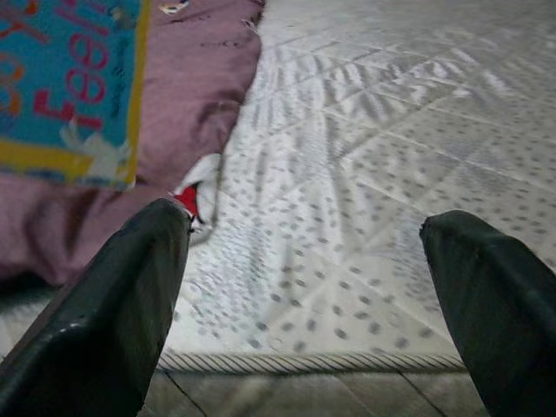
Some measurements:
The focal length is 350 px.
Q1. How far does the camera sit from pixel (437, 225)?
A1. Approx. 9.3 cm

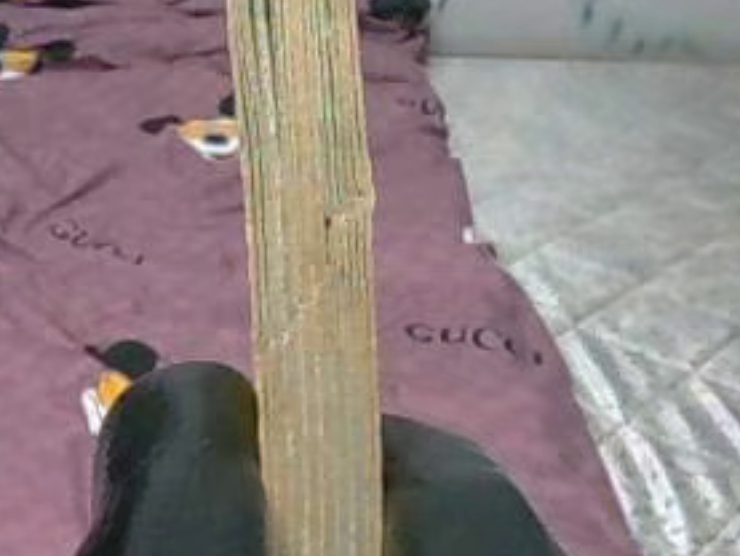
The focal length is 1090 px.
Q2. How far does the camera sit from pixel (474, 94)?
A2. Approx. 131.4 cm

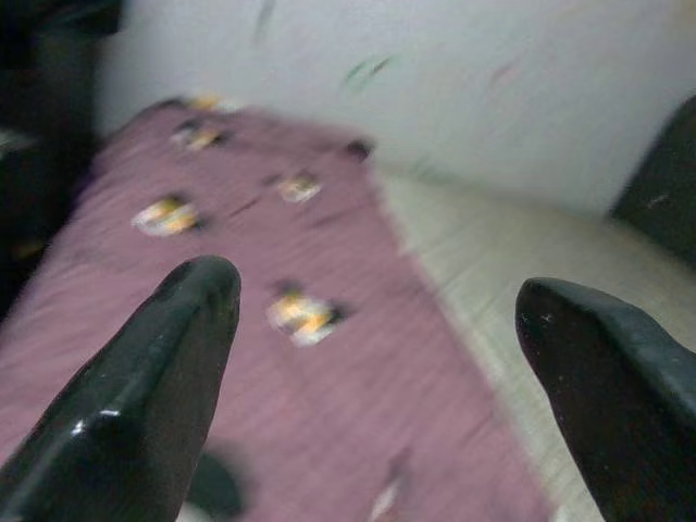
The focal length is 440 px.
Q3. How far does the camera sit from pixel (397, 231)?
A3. Approx. 108.8 cm

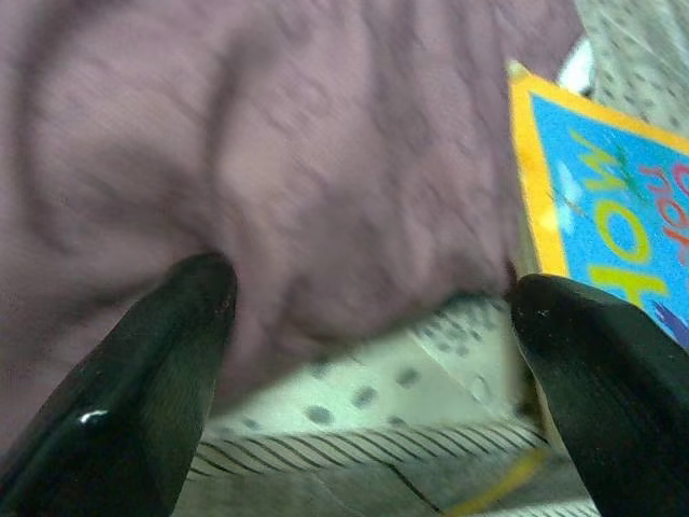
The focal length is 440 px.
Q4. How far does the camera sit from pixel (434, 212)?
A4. Approx. 12.3 cm

